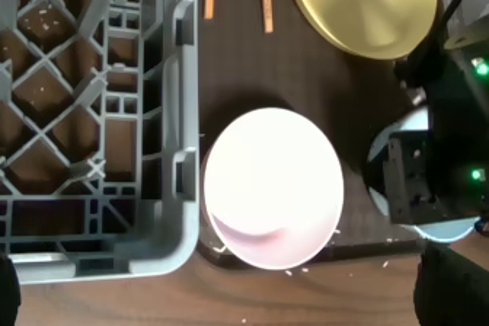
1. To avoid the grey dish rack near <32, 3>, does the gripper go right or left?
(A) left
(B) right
B
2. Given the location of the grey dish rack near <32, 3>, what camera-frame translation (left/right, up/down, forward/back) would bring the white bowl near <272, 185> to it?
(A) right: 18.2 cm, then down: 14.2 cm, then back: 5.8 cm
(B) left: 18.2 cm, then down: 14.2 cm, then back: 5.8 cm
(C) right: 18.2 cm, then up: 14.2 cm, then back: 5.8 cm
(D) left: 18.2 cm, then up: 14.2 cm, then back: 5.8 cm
D
